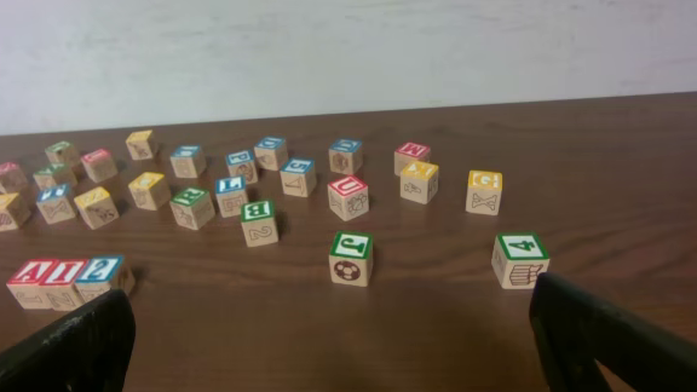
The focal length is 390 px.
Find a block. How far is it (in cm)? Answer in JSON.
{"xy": [520, 255], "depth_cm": 28.8}
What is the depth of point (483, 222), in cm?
37.0
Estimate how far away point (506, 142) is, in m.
0.495
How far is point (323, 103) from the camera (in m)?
0.616
